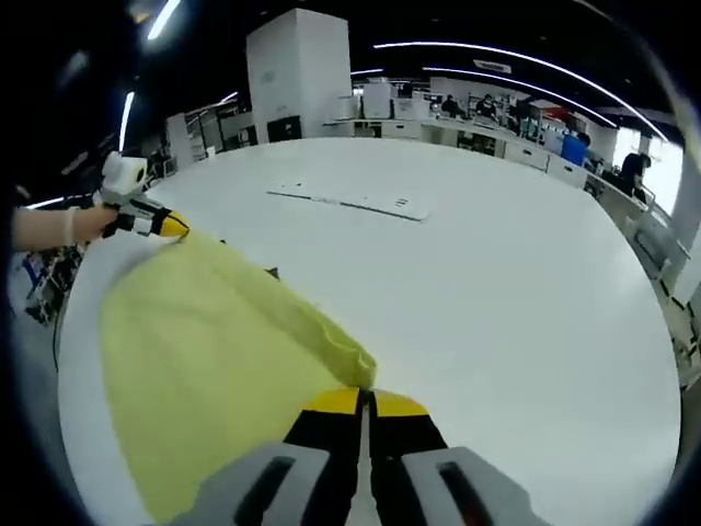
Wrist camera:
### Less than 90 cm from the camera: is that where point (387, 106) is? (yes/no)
No.

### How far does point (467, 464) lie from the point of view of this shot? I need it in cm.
4.6 cm.

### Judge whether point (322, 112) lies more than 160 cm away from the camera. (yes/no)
Yes.

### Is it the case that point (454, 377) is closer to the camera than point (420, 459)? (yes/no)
No.

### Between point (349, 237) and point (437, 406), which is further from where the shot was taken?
Point (349, 237).

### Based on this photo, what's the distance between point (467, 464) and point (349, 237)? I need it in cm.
22.1 cm.

